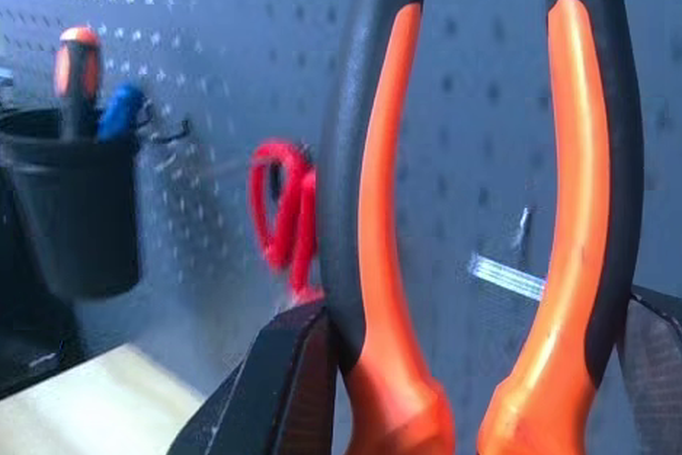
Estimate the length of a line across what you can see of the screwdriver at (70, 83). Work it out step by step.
True span ≈ 2.8 cm
Endpoints: (54, 83), (99, 83)
Span in the image = 99 - 54 = 45 px
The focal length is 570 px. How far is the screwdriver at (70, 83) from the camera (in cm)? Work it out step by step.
Distance = focal length · true span / span in the image = 570 · 2.8 / 45 = 35.5 cm
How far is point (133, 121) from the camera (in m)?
0.367
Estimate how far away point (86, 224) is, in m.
0.359
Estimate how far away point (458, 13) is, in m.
0.229
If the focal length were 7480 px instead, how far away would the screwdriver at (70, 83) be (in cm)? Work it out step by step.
Distance = focal length · true span / span in the image = 7480 · 2.8 / 45 = 465.4 cm
